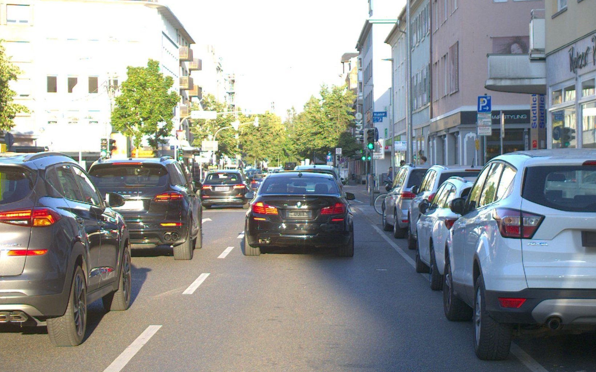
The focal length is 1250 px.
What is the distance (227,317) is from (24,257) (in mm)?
3536

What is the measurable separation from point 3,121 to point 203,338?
118ft

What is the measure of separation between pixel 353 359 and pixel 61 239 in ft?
8.25

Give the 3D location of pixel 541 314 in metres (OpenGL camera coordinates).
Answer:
(1.76, -0.92, -8.99)

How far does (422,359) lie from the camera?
1012 cm

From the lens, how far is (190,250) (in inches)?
794

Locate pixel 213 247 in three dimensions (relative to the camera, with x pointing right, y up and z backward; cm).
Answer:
(-160, -117, -2380)

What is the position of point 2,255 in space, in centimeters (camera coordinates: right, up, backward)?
(-227, -53, -961)

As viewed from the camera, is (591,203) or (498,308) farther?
(591,203)

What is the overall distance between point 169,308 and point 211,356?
3590 millimetres

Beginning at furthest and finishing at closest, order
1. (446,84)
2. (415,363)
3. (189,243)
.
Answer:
(446,84) > (189,243) > (415,363)

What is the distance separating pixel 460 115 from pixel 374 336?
4470cm

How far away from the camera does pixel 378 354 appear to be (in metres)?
10.3

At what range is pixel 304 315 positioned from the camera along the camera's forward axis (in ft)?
42.9

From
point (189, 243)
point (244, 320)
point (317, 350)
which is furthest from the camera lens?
point (189, 243)

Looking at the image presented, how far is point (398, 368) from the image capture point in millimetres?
9722

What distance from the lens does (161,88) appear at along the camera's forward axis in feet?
229

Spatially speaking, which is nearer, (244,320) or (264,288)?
(244,320)

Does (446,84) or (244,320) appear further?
(446,84)

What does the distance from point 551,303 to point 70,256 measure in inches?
147

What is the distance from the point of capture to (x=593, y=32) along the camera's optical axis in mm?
28669

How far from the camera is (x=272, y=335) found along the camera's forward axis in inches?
457

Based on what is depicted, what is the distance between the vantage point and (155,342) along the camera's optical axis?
11.0 meters
